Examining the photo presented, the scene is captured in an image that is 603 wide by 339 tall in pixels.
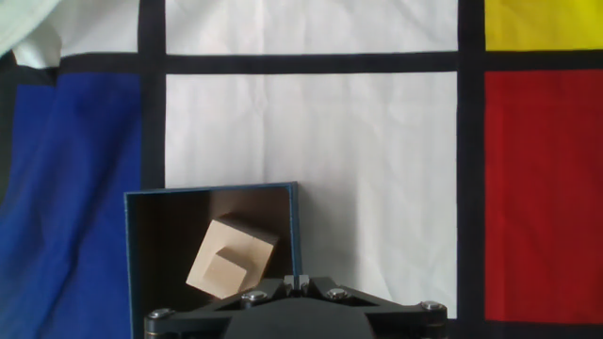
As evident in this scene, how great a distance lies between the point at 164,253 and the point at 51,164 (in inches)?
5.65

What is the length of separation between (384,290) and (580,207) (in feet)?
0.669

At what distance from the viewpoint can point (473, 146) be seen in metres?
0.418

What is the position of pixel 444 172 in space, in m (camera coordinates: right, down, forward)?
(0.137, 0.007, 0.419)

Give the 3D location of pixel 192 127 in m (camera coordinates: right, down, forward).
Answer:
(-0.114, -0.039, 0.434)

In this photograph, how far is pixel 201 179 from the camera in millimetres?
433

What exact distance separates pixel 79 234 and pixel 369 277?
0.296m

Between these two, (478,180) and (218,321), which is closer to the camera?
(218,321)

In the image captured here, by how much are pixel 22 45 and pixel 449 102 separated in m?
0.430

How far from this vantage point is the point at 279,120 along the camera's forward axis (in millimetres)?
429

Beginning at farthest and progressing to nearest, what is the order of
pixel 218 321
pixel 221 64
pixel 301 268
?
1. pixel 221 64
2. pixel 301 268
3. pixel 218 321

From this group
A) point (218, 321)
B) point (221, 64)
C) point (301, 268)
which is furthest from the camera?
point (221, 64)

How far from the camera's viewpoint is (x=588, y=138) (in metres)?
0.411

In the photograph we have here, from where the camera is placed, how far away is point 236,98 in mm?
432

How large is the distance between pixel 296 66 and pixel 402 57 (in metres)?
0.106

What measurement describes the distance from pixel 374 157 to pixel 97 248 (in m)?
0.295

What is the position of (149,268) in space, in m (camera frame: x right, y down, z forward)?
(-0.146, 0.097, 0.402)

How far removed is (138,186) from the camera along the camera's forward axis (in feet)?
1.427

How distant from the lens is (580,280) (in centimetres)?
41.0

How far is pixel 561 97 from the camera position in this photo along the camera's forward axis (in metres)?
0.414

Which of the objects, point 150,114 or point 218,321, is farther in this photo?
point 150,114

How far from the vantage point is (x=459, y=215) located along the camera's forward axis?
1.369ft
